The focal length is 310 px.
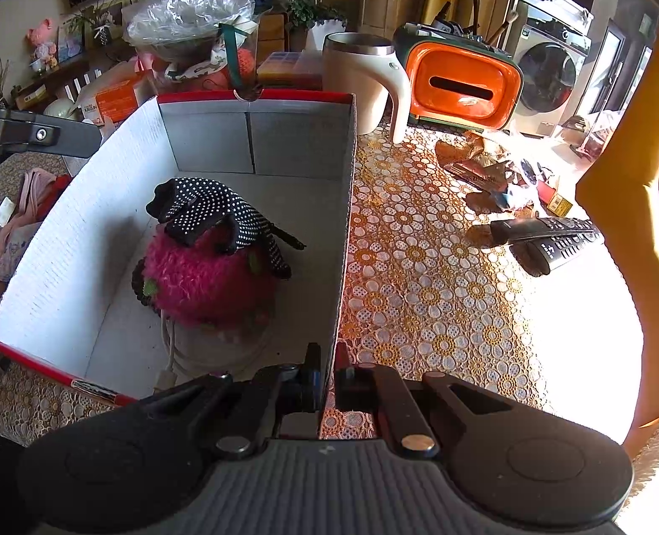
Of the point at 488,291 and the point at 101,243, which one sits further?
the point at 488,291

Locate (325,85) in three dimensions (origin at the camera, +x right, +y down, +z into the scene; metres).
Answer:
(-0.004, -0.233, 0.357)

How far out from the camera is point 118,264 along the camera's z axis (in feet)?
0.78

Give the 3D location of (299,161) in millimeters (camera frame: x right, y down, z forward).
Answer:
(-30, -108, 308)

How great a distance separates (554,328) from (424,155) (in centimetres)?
25.7

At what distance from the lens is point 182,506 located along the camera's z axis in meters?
0.03

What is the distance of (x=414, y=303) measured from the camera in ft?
0.83

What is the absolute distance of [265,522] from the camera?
1.28 inches

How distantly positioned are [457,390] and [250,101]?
0.911 ft

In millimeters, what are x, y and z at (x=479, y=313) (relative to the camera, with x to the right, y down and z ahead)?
(130, 39, 248)

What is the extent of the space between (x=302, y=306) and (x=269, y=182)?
14.9 centimetres

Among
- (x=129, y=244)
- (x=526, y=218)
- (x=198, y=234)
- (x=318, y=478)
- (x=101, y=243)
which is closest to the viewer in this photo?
(x=318, y=478)

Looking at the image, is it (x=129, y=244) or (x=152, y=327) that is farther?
(x=129, y=244)

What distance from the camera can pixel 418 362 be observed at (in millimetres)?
223

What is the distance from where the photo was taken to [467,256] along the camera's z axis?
0.28m

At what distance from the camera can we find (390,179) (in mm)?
341

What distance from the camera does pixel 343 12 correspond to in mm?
1219

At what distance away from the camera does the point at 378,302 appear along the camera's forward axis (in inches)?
9.90

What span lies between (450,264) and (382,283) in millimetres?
70

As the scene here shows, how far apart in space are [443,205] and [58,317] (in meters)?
0.37

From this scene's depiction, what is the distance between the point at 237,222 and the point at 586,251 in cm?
39.1

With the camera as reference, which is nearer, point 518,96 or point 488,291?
point 488,291

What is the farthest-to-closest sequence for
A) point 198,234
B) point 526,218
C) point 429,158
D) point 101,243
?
1. point 429,158
2. point 526,218
3. point 101,243
4. point 198,234
